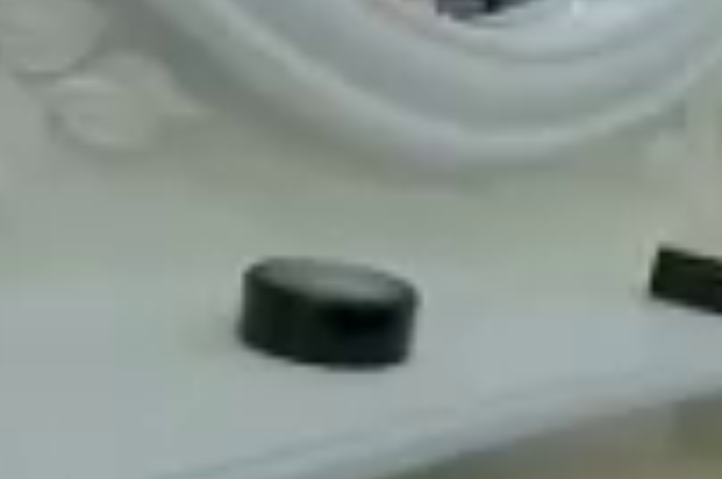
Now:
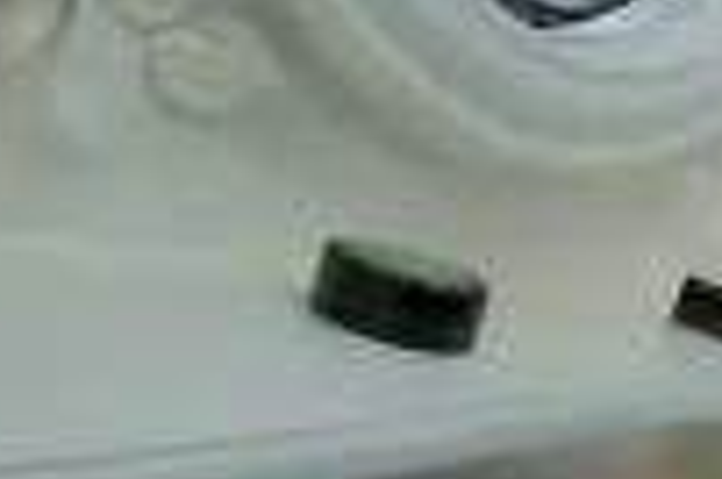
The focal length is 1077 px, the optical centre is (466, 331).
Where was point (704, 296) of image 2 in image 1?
[678, 267]
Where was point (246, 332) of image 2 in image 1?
[168, 370]
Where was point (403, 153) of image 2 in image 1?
[338, 163]
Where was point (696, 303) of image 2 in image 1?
[671, 275]
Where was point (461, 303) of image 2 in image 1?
[390, 314]
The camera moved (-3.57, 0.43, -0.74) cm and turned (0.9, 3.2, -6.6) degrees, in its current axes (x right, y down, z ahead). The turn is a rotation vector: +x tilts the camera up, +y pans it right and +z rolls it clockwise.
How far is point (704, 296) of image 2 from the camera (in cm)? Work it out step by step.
Same point in image 1: (678, 267)
Lens distortion: small
With the camera's turn undone = (678, 267) rotated by (-0.9, -3.2, 6.6) degrees = (621, 306)
Disparity in x = 621 - 704 = -83 px
Pixels from centre = 621 - 466 = 155 px
Depth = (focal length * move right - pixels from centre * move ahead) / disparity = (1077 * (-3.57) - 155 * (-0.74)) / (-83) = (-3844.89 - (-114.7)) / (-83) = -3730.19 / (-83) = 44.9 cm
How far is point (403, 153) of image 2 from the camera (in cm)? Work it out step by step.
Same point in image 1: (338, 163)
Lens distortion: small
With the camera's turn undone = (338, 163) rotated by (-0.9, -3.2, 6.6) degrees = (296, 162)
Disparity in x = 296 - 403 = -107 px
Pixels from centre = 296 - 466 = -170 px
Depth = (focal length * move right - pixels from centre * move ahead) / disparity = (1077 * (-3.57) - (-170) * (-0.74)) / (-107) = (-3844.89 - 125.8) / (-107) = -3970.69 / (-107) = 37.1 cm
